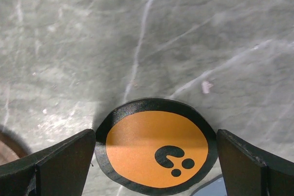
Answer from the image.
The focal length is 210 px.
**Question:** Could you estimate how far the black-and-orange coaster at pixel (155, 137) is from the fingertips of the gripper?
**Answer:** 0.4 cm

